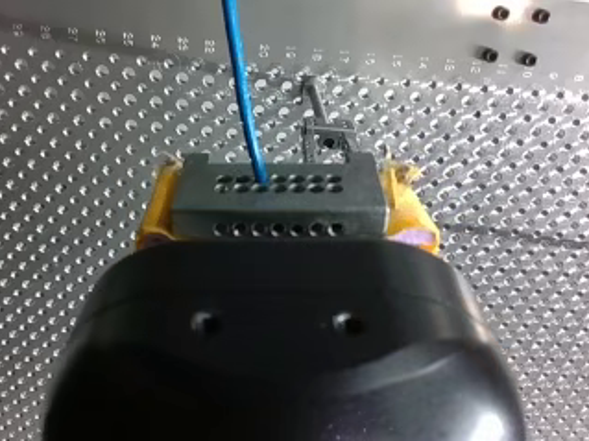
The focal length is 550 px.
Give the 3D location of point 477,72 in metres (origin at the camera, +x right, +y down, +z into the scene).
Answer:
(0.138, -0.112, 0.430)

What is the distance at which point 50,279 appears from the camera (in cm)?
49.7

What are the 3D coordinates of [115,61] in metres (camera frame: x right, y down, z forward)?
(-0.134, -0.119, 0.410)

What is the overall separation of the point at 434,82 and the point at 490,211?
0.128 m

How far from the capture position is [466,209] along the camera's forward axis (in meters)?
0.485

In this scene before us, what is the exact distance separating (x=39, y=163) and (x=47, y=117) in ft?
0.135

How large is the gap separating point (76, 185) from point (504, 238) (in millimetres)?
373

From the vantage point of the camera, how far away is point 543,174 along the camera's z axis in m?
0.473

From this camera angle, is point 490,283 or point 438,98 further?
point 490,283

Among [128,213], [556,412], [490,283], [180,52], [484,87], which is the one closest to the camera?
[180,52]

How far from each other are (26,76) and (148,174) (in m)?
0.116

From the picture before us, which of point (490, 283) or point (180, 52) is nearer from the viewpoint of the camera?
point (180, 52)

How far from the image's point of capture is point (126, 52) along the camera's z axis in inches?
16.01

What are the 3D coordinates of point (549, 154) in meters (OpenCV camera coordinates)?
(0.208, -0.054, 0.468)

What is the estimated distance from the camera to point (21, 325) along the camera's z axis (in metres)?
0.522

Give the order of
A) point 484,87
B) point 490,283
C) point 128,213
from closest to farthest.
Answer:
1. point 484,87
2. point 128,213
3. point 490,283

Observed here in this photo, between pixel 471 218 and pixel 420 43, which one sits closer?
pixel 420 43

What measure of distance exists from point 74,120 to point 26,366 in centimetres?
27.3

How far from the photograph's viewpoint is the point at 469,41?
1.372 feet

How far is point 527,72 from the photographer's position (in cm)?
43.2

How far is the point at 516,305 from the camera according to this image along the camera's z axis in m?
0.537

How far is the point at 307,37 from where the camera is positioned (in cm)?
41.0

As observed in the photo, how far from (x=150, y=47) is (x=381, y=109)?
0.182 m
